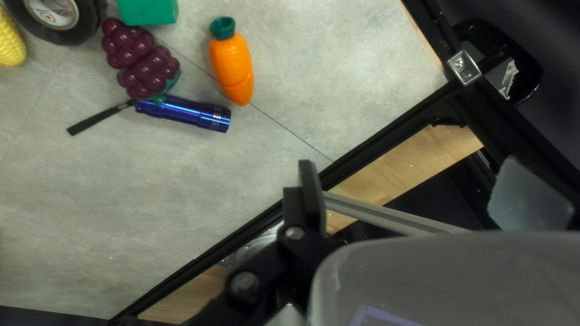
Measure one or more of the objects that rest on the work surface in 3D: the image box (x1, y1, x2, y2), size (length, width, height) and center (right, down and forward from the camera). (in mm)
1. orange toy carrot: [210, 17, 254, 106], [73, 31, 32], [-49, -89, 285] mm

